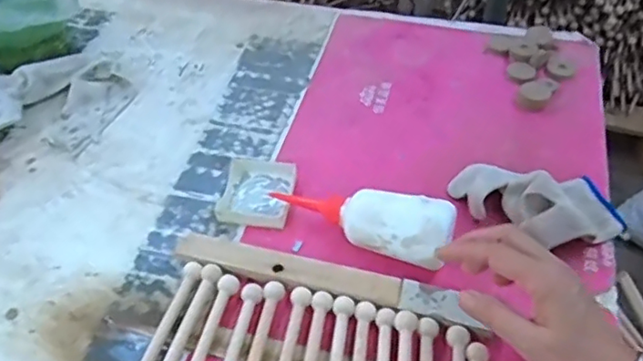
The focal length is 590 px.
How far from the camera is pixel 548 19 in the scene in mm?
1423

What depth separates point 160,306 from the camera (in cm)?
53.9

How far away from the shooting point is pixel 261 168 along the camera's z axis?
63.8 cm

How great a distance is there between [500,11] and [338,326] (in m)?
0.851

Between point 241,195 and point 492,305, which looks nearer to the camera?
point 492,305

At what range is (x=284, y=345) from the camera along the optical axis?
1.644ft

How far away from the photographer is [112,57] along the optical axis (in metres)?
0.775

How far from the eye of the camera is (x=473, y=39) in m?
0.777

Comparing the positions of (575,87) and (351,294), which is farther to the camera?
(575,87)

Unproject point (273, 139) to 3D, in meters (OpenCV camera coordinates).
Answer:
(-0.055, -0.047, 0.681)

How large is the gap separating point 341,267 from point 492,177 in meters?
0.183

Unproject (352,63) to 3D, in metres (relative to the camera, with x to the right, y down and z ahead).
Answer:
(0.040, -0.152, 0.771)

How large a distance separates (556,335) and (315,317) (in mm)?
199

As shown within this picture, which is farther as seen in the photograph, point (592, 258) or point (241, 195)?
point (241, 195)

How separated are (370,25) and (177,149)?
0.330 meters

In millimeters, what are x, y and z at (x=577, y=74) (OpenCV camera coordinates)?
(312, -129, 720)

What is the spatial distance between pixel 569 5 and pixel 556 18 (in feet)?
0.131

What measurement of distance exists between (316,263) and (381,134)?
213 millimetres

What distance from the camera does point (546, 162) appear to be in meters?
0.616

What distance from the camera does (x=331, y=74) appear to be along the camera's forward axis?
75.9cm

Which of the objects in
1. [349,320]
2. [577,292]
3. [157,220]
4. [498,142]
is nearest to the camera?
[577,292]

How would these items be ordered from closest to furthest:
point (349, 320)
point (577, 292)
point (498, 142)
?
point (577, 292) → point (349, 320) → point (498, 142)

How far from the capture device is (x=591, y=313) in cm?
40.6
